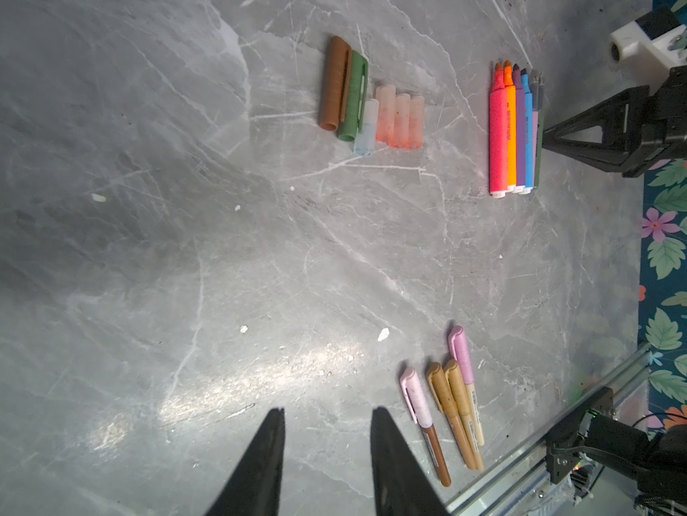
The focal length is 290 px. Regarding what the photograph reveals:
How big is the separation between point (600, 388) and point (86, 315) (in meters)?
0.700

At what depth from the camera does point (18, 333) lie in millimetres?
131

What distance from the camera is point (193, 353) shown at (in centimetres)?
17.3

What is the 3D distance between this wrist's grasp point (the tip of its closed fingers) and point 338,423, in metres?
0.157

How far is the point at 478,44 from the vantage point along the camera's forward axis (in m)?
0.295

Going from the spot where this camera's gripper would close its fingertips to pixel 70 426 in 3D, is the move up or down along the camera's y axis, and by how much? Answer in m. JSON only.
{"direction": "down", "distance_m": 0.031}

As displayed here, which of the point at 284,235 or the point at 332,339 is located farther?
the point at 332,339

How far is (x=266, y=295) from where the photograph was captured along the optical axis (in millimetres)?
195

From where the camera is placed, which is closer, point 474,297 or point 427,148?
point 427,148

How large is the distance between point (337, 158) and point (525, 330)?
0.324m

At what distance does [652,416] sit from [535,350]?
519 millimetres

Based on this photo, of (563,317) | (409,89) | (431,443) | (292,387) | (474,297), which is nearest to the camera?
(292,387)

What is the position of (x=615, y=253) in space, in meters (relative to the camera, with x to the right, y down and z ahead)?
(0.463, -0.007, 0.514)

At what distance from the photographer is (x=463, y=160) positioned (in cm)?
29.3

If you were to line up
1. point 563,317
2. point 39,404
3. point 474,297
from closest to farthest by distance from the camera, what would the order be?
1. point 39,404
2. point 474,297
3. point 563,317

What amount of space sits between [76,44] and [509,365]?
0.459 m

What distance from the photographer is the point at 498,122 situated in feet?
0.993

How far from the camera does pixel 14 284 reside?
0.130 metres

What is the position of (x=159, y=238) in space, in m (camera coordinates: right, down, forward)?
(-0.106, -0.010, 0.160)

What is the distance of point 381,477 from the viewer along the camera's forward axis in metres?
0.077

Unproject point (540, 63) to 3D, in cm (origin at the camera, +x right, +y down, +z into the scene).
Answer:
(23.4, -21.6, 35.7)

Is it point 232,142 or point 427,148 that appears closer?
point 232,142

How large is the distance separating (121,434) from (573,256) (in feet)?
1.784

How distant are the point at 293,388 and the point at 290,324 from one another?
4.5 cm

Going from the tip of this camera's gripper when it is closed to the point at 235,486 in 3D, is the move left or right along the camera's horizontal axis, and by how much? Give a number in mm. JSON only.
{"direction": "left", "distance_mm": 17}

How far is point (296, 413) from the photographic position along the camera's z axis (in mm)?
211

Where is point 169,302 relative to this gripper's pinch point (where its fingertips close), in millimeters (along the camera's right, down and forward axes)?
(-97, -27, 71)
